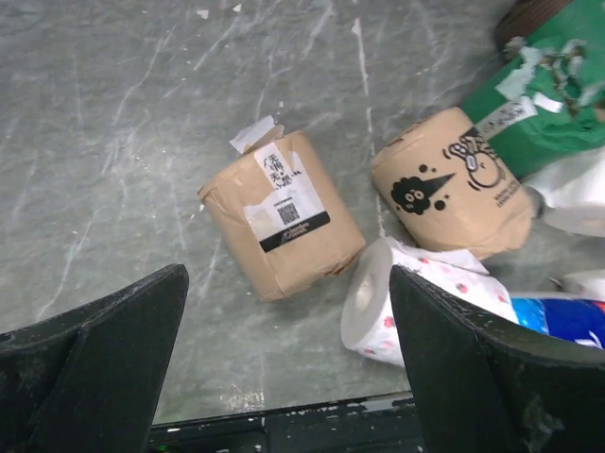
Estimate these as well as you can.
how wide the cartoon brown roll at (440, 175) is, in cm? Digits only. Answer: 10.4
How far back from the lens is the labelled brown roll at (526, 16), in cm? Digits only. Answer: 39.4
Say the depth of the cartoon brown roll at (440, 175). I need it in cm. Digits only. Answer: 32.4
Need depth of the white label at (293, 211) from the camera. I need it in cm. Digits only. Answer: 29.7
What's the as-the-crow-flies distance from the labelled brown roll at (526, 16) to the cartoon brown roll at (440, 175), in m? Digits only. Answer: 0.229
